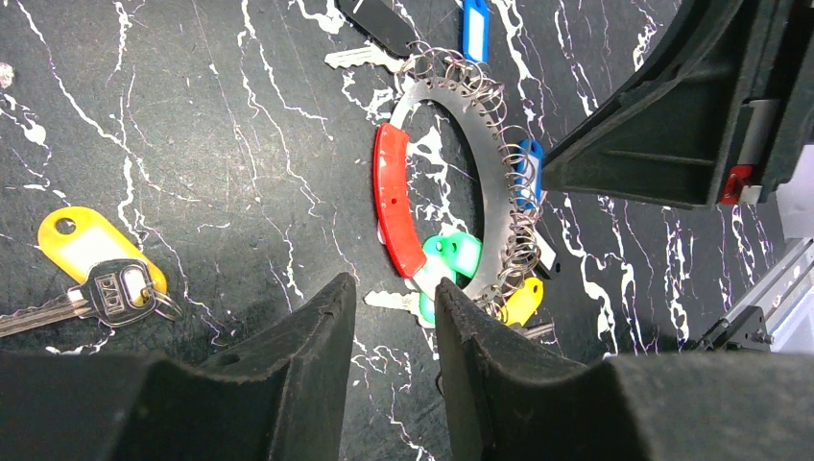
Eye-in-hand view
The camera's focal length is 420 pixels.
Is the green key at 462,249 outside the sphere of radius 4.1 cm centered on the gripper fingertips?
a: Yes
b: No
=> a
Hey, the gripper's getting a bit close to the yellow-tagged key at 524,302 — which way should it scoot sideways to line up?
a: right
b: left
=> a
